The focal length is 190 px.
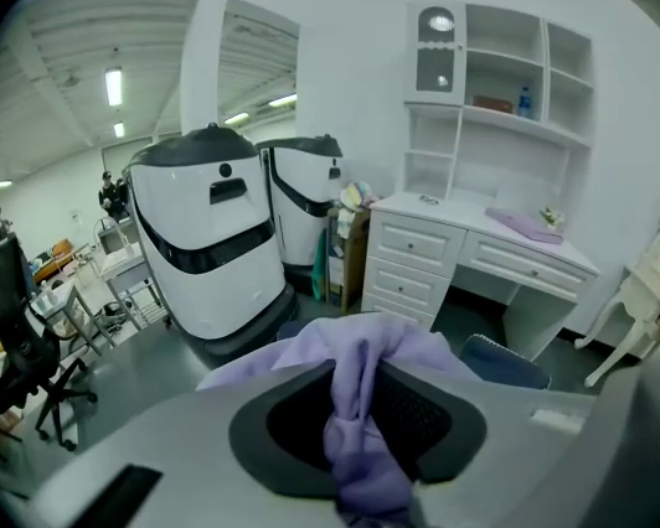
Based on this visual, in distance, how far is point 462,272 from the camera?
113.2 centimetres

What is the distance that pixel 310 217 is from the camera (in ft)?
3.870

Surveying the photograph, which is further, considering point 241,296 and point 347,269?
point 347,269

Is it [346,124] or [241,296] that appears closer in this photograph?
[241,296]

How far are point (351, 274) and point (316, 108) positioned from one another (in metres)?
1.487

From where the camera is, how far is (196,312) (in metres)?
0.711

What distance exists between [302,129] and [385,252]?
5.046 feet

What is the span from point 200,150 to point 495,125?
1484 mm

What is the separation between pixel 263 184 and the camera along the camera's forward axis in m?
0.853

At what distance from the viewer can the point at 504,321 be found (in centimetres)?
98.3

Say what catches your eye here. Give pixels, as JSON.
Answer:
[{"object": "garment", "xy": [362, 441]}, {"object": "blue chair", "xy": [506, 361]}]

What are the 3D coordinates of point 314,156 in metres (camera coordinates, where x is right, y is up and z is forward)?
(-0.106, 0.647, 1.053)

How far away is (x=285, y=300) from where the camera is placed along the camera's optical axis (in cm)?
106.6

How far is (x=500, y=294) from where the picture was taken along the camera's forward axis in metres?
1.008

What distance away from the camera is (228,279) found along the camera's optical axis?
2.490ft

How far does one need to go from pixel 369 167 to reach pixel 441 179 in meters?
0.565

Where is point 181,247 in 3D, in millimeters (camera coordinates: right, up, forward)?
(-529, 59, 593)
